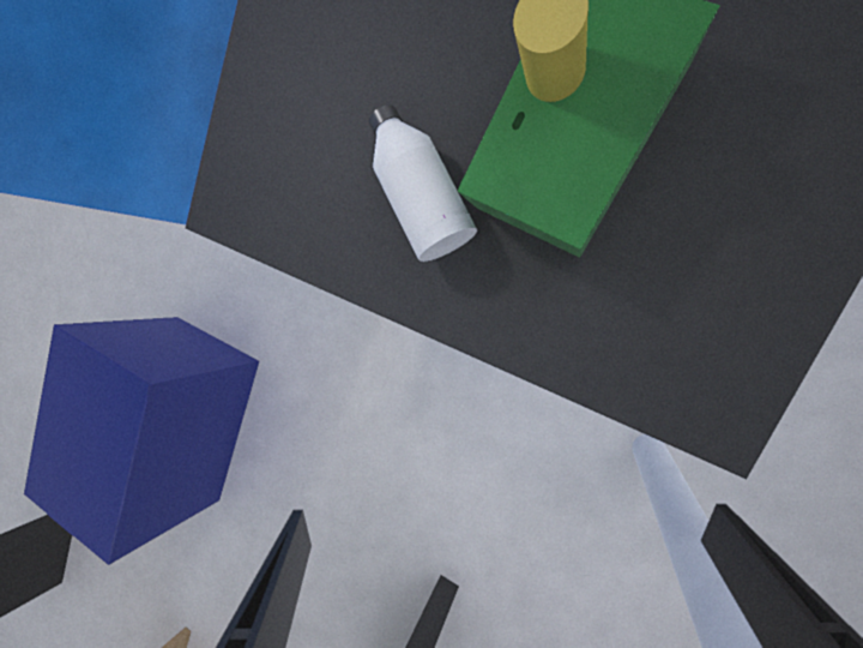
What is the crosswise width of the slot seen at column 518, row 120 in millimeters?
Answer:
Around 7 mm.
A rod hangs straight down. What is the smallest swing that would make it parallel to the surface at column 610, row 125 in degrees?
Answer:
Around 90°.
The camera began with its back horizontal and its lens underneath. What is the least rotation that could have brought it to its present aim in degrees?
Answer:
Around 20°.
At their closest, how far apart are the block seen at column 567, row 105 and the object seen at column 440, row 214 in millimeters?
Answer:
Around 6 mm.
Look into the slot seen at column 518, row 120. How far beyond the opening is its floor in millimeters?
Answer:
Around 7 mm.
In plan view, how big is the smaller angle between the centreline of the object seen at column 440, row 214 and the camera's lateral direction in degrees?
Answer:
Around 62°.
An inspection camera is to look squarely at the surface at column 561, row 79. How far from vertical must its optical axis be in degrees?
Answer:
Around 90°.
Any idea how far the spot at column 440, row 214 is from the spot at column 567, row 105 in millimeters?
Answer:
Around 127 mm.
